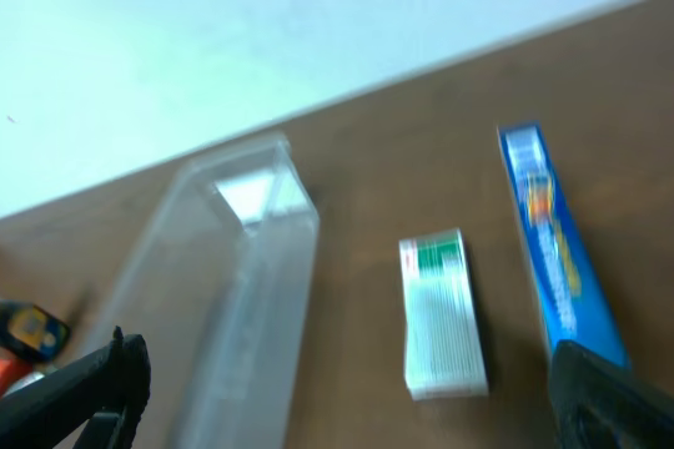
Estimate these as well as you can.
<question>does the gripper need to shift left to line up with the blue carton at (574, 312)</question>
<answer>No.</answer>
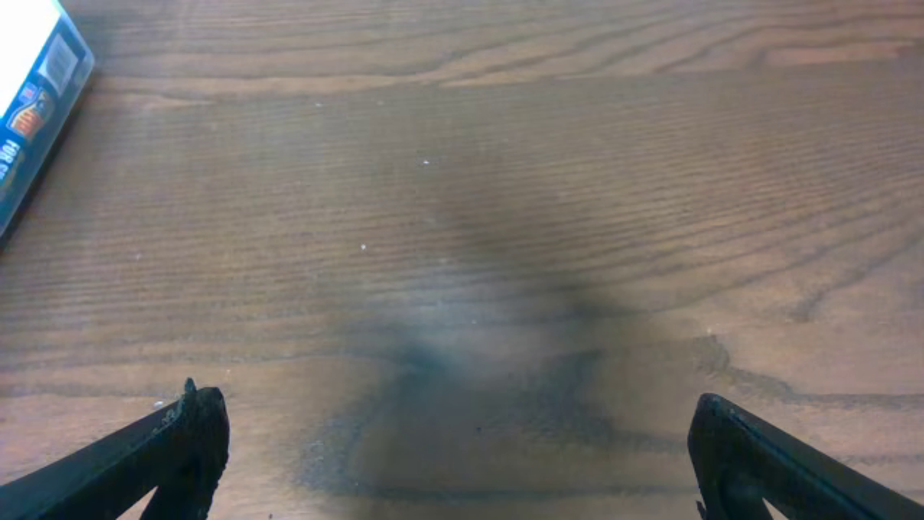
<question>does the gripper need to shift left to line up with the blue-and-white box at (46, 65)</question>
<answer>Yes.</answer>
